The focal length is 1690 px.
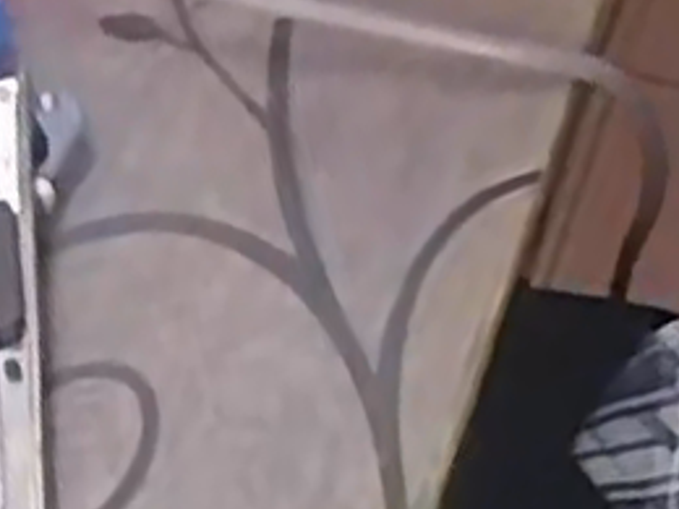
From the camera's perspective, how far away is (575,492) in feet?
1.459

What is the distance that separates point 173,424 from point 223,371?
0.046ft

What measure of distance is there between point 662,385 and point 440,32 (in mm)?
87

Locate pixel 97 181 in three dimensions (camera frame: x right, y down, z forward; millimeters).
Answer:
(-50, -15, 346)

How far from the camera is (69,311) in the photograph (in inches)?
13.03

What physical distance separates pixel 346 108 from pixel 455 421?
7.9 cm

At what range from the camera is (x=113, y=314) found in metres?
0.331

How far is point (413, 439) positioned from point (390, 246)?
0.044 metres

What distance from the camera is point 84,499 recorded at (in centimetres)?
30.7

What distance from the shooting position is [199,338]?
0.327 metres

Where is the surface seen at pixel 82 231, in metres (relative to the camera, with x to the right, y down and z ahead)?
(-0.052, -0.005, 0.341)

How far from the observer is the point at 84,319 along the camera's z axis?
0.330 m

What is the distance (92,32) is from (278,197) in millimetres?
64

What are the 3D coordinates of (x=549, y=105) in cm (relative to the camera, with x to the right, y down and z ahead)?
(4.4, -3.1, 35.5)

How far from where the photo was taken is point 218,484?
0.309 m

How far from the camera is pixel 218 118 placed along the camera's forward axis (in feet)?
1.164

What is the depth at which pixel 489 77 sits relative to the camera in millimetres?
359
